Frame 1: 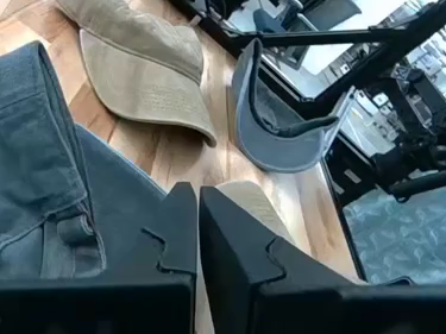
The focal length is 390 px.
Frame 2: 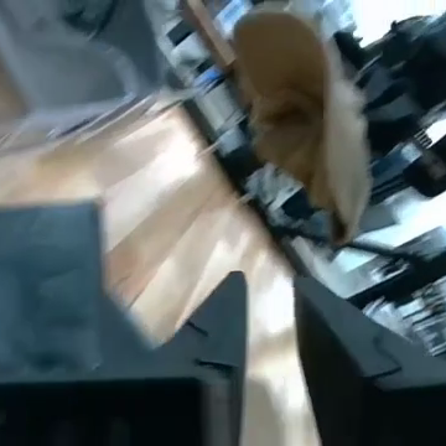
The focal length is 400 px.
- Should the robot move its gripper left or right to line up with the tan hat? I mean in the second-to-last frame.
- left
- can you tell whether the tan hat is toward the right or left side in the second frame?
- right
